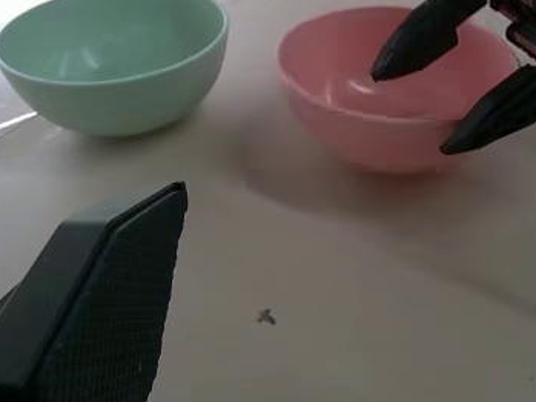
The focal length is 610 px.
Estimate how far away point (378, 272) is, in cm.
26.4
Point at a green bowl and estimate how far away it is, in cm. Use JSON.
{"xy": [117, 60], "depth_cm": 40.3}
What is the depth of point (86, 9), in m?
0.400
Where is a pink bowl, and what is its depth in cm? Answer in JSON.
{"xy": [340, 56], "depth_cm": 37.3}
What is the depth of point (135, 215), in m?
0.082
